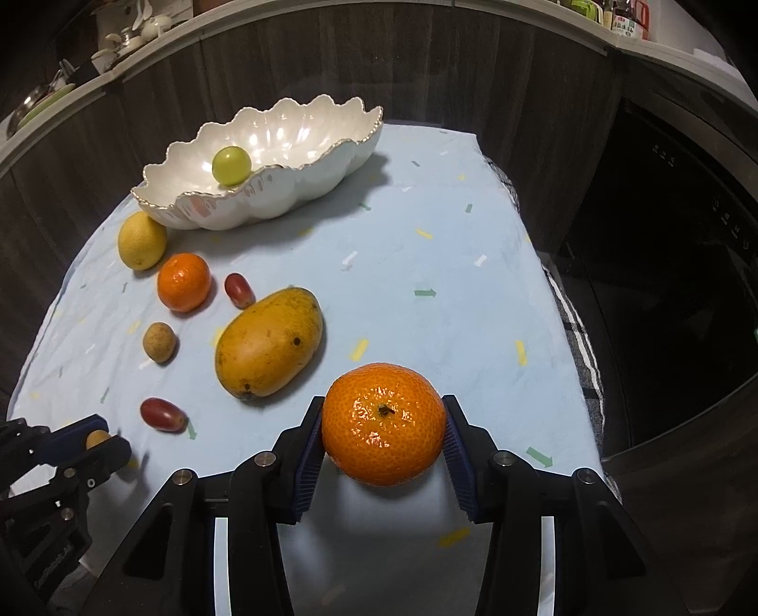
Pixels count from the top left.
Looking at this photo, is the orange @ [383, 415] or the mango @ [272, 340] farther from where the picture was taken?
mango
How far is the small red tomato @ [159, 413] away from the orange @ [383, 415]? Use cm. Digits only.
13.6
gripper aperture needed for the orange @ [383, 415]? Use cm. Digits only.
4.3
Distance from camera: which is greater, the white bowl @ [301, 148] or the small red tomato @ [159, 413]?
white bowl
